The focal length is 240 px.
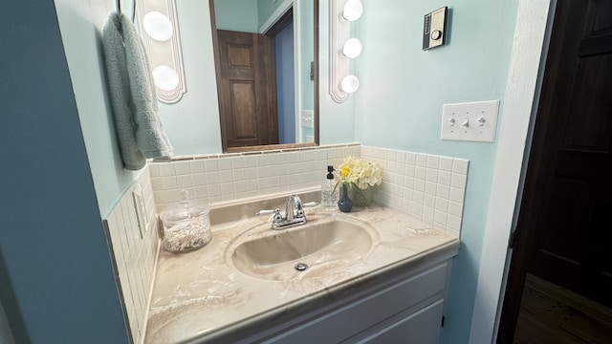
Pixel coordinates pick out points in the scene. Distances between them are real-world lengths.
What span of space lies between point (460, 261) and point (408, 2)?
98 cm

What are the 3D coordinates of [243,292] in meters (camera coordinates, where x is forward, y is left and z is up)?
(0.61, 0.16, -0.31)

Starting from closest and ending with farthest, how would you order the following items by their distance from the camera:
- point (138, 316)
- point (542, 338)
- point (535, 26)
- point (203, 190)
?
point (138, 316)
point (535, 26)
point (203, 190)
point (542, 338)

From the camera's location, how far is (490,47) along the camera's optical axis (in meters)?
0.72

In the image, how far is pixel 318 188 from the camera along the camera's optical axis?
1.19 meters

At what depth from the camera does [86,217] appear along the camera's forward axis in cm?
35

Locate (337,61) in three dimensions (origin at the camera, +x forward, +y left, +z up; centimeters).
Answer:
(117, -15, 53)

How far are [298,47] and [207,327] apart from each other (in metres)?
1.12

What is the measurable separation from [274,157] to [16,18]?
2.73 ft

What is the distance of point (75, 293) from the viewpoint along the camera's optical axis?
368 millimetres

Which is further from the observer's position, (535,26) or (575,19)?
(575,19)

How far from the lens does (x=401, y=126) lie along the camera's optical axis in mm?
1031

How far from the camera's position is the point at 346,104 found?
1.24 m

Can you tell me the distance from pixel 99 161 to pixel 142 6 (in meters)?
0.72

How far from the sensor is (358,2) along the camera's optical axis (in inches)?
42.4

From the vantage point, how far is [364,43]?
1.14 meters

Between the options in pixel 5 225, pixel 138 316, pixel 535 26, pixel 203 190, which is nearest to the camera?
pixel 5 225

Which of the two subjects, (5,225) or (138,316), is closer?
(5,225)

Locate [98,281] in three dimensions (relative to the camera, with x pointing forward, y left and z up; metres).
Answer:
(0.38, 0.32, -0.17)

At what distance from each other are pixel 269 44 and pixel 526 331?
205 cm

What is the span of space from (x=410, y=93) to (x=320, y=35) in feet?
1.66

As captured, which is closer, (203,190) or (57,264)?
(57,264)

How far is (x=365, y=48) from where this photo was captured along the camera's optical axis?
1145 millimetres
